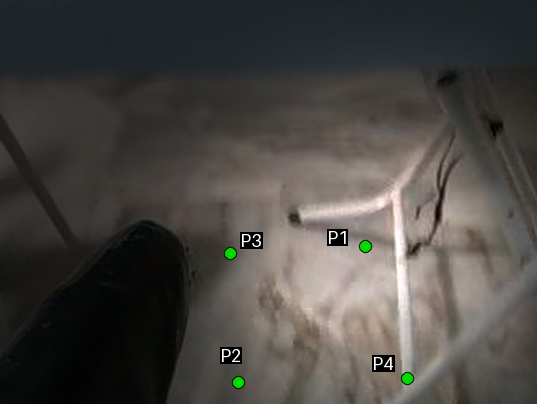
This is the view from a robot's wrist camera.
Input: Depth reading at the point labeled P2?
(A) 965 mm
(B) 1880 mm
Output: (A)
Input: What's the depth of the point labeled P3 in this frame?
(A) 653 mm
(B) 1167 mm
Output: (B)
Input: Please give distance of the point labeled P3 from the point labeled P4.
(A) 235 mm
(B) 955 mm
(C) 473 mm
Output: (C)
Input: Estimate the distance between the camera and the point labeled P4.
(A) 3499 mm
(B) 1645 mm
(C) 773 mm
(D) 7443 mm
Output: (C)
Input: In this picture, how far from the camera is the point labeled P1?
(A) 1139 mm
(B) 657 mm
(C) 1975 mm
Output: (A)
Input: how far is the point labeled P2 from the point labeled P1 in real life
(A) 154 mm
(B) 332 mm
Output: (B)
